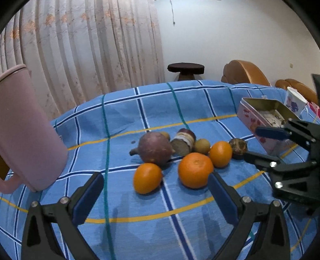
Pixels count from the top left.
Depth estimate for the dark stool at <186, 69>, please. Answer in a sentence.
Seen from the camera, the dark stool at <186, 69> lies at a depth of 1728 millimetres.

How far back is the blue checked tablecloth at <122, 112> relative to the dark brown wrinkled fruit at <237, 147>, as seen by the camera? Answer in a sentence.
Along the optical axis, the blue checked tablecloth at <122, 112> is offset behind the dark brown wrinkled fruit at <237, 147> by 78 millimetres.

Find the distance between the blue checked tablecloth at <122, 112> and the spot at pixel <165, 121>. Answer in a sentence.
The Euclidean distance from the blue checked tablecloth at <122, 112> to the spot at pixel <165, 121> measures 90 millimetres.

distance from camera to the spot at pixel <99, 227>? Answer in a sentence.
The spot at pixel <99, 227> lies at roughly 100 millimetres from the camera.

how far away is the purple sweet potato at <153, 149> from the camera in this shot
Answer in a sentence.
In this image, the depth of the purple sweet potato at <153, 149> is roughly 153 millimetres.

